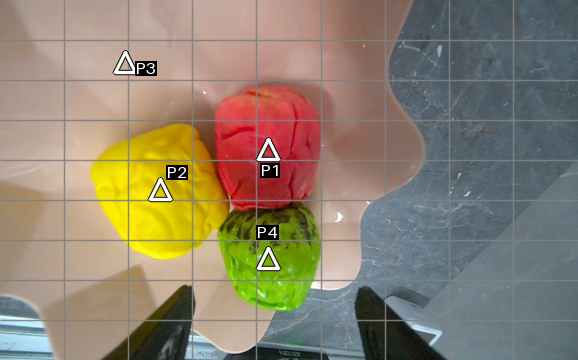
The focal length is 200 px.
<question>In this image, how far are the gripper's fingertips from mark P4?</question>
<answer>0.6 in.</answer>
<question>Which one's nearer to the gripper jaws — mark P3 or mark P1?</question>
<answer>Mark P1.</answer>
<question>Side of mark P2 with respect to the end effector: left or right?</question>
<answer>Left.</answer>
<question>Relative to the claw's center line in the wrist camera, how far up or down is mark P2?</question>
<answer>1.6 in up.</answer>
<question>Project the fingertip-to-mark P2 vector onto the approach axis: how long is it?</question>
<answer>0.9 in.</answer>
